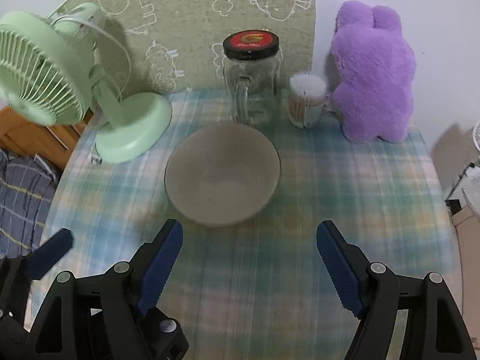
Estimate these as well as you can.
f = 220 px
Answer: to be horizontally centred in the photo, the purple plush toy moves left.
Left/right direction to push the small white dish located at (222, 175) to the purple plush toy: right.
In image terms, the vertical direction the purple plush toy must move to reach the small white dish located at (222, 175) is down.
